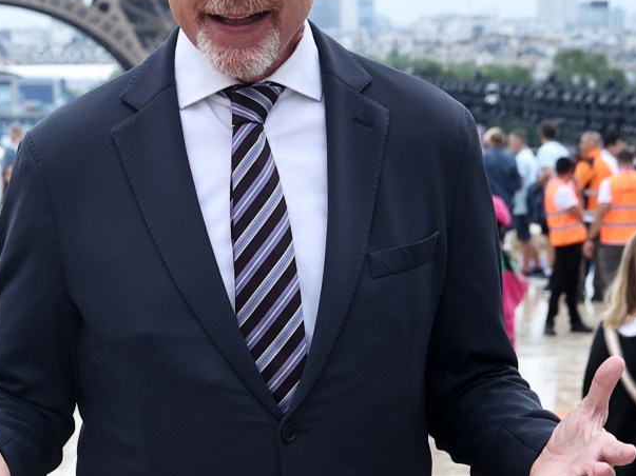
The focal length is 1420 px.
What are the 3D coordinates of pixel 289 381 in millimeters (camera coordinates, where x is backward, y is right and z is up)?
(-2216, -44, -223)

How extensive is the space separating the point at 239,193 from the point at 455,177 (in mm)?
372

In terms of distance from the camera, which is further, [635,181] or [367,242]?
[635,181]

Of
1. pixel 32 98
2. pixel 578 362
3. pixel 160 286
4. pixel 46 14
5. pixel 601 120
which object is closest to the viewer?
pixel 160 286

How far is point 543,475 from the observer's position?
212cm

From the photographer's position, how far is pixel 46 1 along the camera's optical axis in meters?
35.6

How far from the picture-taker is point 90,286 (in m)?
2.23

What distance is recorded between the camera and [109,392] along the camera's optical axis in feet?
7.36

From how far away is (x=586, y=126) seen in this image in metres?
27.6

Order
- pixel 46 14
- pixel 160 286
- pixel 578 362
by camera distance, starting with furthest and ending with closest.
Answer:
pixel 46 14 → pixel 578 362 → pixel 160 286

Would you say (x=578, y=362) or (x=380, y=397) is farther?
(x=578, y=362)

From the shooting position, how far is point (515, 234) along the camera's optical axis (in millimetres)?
15141

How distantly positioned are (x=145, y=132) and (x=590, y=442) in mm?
849

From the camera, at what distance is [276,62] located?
2.36 metres

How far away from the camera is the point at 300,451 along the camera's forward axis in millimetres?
2183

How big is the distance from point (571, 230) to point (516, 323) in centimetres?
102

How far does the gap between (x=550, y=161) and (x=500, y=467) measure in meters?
11.5

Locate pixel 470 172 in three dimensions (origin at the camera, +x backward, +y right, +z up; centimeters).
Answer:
(-240, 26, 11)

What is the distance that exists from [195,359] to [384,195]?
0.41 meters

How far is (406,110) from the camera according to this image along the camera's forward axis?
240 cm

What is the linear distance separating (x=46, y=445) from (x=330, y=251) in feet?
1.89

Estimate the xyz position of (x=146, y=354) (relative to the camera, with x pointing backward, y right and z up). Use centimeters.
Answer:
(-218, -26, -18)

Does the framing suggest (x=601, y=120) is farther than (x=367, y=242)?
Yes
